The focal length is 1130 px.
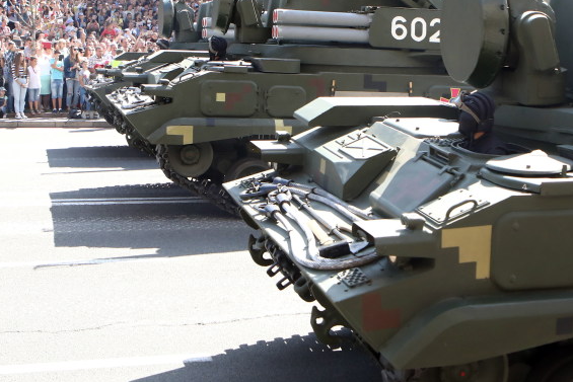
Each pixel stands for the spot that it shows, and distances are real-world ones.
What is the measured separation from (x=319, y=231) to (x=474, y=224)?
3.91 ft

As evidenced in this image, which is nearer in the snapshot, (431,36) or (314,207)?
(314,207)

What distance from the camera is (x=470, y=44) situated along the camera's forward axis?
23.0ft

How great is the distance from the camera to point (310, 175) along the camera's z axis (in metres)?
8.05

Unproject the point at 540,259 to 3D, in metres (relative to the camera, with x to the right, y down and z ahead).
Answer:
(1.28, 0.35, 5.71)

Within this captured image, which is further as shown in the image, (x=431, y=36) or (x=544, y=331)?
(x=431, y=36)

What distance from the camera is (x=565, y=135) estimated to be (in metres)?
6.88

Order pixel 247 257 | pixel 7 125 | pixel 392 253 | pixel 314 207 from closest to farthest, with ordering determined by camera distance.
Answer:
pixel 392 253 → pixel 314 207 → pixel 247 257 → pixel 7 125

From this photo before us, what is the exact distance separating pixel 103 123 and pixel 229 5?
920cm

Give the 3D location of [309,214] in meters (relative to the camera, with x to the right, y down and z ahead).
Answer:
(0.14, 0.14, 6.92)

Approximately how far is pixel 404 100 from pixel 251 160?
16.1ft

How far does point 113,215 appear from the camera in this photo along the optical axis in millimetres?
13196

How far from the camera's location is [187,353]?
8.25 m

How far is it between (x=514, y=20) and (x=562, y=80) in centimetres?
49

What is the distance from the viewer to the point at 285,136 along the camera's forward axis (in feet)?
42.1

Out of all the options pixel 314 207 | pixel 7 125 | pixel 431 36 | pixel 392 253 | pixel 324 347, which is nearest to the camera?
pixel 392 253

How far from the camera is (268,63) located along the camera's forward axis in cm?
1370

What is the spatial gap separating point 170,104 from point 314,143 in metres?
5.20

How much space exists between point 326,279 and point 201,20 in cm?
1485

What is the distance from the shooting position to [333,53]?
13653 millimetres

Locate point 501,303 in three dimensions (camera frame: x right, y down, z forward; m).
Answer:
(1.07, 0.56, 5.62)

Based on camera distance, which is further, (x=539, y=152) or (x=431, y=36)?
(x=431, y=36)

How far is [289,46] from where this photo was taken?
14.0 metres
